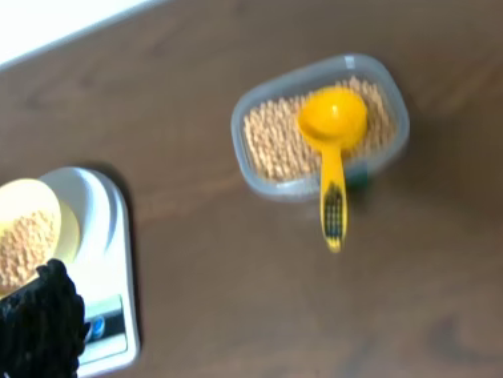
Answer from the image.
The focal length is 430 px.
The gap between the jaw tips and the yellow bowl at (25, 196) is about 17.7 inches.
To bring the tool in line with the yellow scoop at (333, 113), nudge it right.
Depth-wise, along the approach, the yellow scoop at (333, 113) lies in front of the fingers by 12.5 inches.
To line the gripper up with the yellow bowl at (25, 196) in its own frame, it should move 10.6 inches to the left and 6.8 inches down.
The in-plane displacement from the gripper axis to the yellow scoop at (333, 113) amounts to 2.0 inches to the right and 3.1 inches down.
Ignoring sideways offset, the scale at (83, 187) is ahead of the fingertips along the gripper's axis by 13.3 inches.
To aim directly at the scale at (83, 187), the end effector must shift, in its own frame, down.
